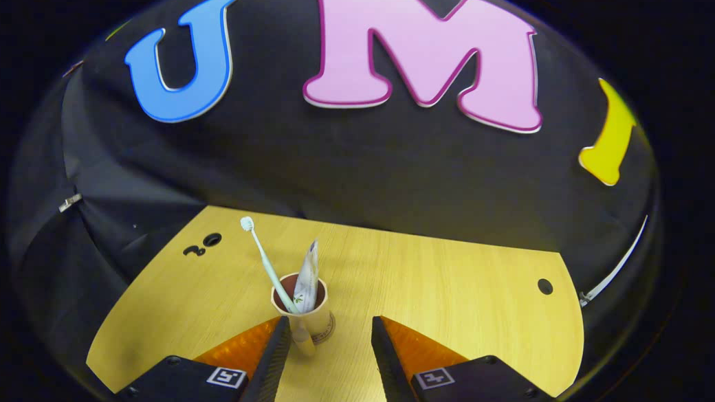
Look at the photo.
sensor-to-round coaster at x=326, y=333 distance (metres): 0.301
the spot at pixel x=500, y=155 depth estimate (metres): 0.323
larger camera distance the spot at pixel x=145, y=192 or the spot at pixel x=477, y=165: spot at pixel x=145, y=192
